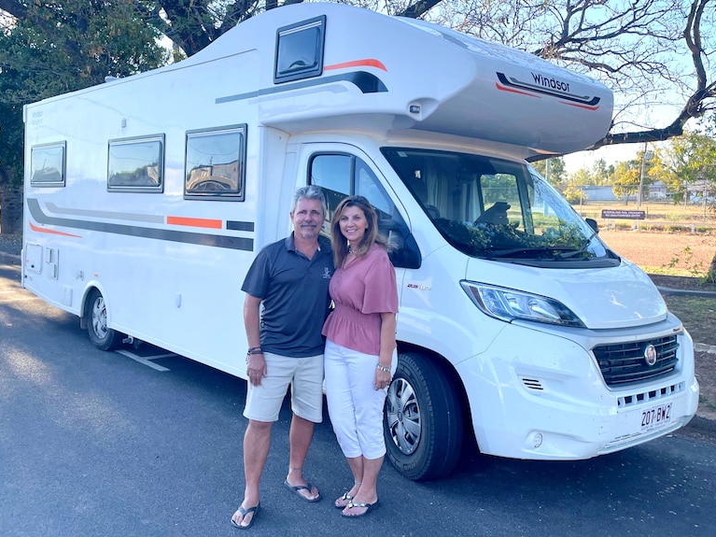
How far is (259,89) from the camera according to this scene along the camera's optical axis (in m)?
5.23

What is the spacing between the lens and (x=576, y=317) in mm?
3852

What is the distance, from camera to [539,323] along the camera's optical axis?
151 inches

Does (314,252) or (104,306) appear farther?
(104,306)

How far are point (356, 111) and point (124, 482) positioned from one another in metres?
2.86

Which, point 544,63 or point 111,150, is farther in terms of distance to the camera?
point 111,150

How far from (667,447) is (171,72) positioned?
5374 mm

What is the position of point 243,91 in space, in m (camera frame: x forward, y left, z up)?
(5.38, 0.93, 1.44)

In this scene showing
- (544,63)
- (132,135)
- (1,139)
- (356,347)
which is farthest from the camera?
(1,139)

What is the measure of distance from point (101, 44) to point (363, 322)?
11.5 m

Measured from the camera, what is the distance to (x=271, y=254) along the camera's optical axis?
3707mm

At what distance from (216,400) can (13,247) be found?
17.7 metres

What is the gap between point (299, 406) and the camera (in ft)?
13.0

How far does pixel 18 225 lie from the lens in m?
25.4

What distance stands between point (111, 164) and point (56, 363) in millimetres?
2225

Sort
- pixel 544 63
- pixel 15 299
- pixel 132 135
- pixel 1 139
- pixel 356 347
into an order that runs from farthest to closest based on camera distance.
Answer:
pixel 1 139 > pixel 15 299 > pixel 132 135 > pixel 544 63 > pixel 356 347

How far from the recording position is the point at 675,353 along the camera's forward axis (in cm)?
439

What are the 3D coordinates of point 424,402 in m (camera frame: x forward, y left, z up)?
(4.20, -0.41, -0.84)

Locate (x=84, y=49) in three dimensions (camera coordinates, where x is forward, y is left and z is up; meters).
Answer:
(13.30, 5.50, 4.39)

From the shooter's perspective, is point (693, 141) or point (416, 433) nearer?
point (416, 433)

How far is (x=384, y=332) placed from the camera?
3673 mm

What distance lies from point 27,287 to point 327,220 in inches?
254

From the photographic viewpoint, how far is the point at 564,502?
4.25 m
